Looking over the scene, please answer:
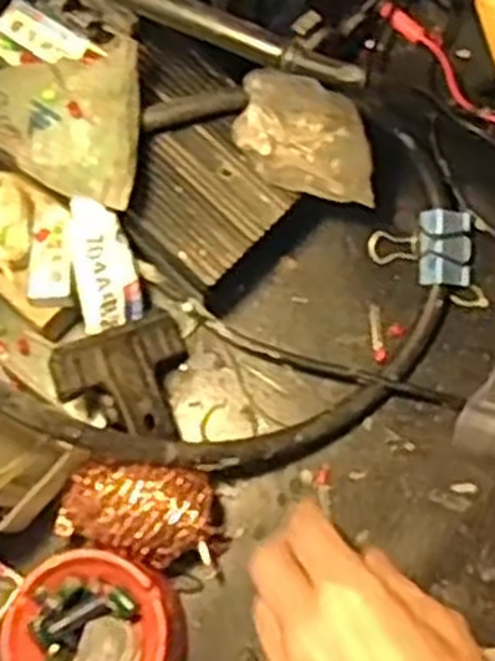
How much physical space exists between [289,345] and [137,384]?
93mm

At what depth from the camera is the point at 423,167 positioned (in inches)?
21.81

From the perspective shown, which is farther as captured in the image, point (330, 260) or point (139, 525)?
point (330, 260)

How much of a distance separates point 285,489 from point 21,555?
0.469 ft

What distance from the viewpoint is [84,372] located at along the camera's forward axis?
51.6 centimetres

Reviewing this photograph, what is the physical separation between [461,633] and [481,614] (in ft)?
0.404

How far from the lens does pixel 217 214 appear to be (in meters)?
0.528

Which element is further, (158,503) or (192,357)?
(192,357)

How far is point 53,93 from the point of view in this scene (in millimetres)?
478

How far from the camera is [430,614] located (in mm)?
421

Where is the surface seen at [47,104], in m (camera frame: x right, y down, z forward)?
(-0.097, -0.110, 0.479)

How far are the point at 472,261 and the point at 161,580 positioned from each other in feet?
0.805

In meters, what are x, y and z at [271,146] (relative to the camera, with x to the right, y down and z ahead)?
(0.012, -0.092, 0.500)

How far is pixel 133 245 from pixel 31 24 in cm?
12.6

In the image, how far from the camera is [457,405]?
55.1 cm

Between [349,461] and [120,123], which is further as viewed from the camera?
[349,461]

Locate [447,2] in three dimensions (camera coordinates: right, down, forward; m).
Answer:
(0.122, -0.200, 0.600)

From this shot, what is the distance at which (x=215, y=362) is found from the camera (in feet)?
1.857

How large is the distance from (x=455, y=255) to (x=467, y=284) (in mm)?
17

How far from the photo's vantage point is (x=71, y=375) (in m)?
0.512

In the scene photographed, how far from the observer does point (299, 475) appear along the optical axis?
1.813ft
